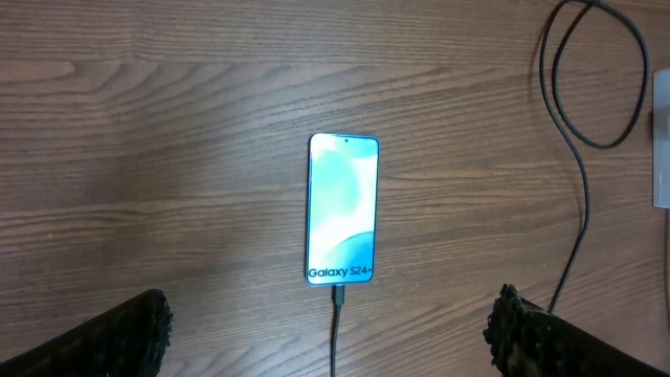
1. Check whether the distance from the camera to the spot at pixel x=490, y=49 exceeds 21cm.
Yep.
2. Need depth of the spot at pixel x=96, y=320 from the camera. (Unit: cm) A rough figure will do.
7cm.
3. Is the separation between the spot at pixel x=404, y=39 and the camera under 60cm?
Yep.
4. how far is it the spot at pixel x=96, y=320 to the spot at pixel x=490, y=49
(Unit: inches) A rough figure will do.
18in.
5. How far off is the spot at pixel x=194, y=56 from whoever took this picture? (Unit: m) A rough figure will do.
0.31m.
